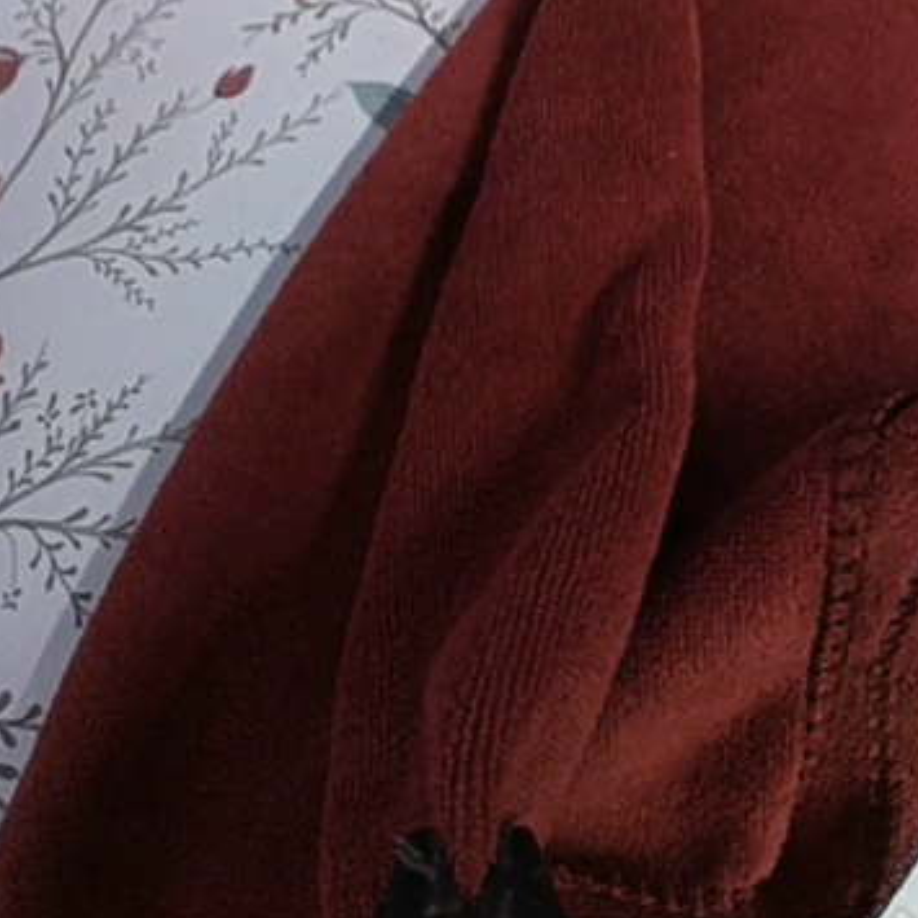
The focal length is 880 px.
**Robot: what's my move to the red towel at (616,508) in my own frame, on all axes (inches)?**
0.8 in to the right, 0.8 in up and 1.8 in forward

